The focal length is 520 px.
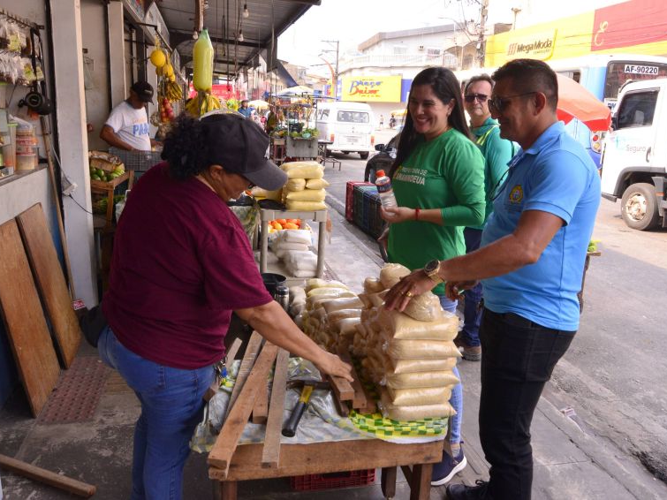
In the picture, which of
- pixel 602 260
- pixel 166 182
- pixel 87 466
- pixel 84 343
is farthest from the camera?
pixel 602 260

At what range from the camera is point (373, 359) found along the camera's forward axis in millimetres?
2399

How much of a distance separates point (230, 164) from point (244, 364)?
3.67 ft

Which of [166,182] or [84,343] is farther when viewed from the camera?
[84,343]

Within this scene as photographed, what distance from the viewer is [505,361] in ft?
7.26

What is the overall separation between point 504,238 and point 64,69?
3.93 metres

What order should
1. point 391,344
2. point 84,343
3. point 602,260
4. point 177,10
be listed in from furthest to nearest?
point 177,10 > point 602,260 > point 84,343 > point 391,344

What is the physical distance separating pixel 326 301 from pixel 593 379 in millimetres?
2724

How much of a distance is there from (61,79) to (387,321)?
3593 mm

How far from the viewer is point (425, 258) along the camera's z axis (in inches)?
115

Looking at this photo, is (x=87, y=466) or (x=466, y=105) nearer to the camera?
(x=87, y=466)

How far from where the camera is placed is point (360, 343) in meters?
2.60

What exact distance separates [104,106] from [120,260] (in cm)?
579

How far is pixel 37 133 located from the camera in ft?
14.0

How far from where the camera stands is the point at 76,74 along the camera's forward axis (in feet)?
14.1

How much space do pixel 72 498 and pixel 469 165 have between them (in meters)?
2.67

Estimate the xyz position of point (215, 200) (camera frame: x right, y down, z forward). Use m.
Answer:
(-0.41, -0.17, 1.80)

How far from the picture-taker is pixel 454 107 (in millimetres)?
2860

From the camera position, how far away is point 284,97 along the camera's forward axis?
23.6 m

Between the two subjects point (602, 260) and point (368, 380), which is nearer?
point (368, 380)

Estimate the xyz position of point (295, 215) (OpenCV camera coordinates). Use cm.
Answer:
(-32, -29, 439)

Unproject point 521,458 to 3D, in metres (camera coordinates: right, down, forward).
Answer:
(0.84, 0.93, 2.32)

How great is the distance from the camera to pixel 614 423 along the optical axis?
12.5 ft
